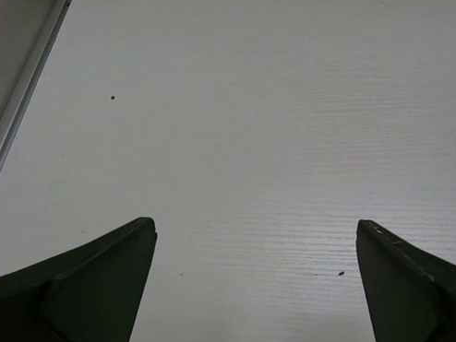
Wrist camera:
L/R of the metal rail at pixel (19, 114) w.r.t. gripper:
left
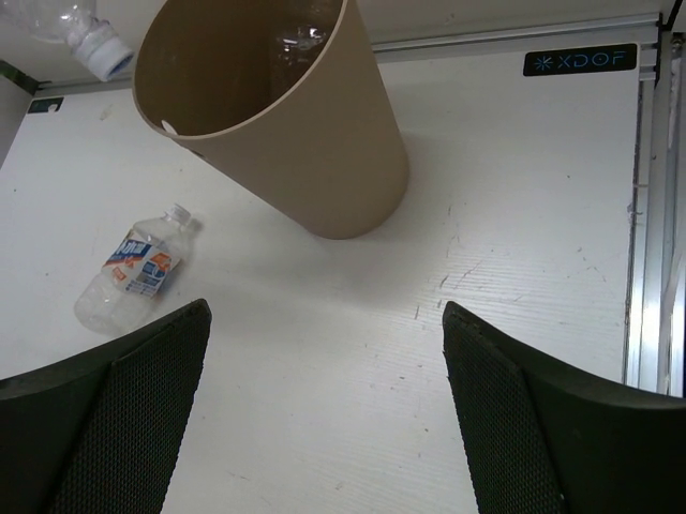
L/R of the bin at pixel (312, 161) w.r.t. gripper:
left
